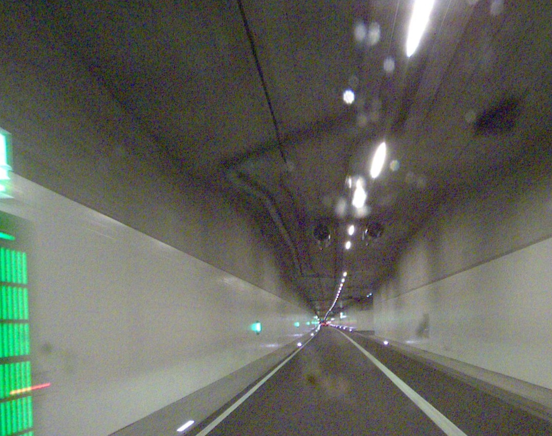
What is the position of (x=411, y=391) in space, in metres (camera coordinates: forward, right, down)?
(9.24, 2.82, 3.48)

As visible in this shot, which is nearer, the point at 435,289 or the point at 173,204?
the point at 173,204

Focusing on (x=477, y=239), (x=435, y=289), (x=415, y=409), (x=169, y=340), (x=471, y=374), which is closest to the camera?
(x=415, y=409)

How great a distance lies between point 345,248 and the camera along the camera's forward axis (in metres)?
29.4

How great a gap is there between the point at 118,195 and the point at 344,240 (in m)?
20.8

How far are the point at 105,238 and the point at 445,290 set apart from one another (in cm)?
1415

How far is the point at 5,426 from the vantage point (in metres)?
4.52

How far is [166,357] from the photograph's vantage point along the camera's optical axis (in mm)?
8885

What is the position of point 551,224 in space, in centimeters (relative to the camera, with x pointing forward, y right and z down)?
(914, 544, 9)

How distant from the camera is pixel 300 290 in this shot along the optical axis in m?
52.1

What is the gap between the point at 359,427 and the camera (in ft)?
20.6

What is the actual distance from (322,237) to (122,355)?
14.9m

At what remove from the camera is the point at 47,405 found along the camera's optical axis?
5147mm

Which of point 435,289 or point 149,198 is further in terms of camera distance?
point 435,289

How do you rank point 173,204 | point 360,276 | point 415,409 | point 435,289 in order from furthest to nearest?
1. point 360,276
2. point 435,289
3. point 173,204
4. point 415,409

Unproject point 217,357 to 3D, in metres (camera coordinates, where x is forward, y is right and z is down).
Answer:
(12.59, -1.53, 3.62)

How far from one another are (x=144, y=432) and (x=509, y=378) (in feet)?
26.8

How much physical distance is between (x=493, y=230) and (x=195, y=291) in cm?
781

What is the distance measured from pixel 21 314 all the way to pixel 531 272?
950 centimetres

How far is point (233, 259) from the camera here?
1589cm

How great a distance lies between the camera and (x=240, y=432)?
20.9 ft

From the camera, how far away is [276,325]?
26.1 m
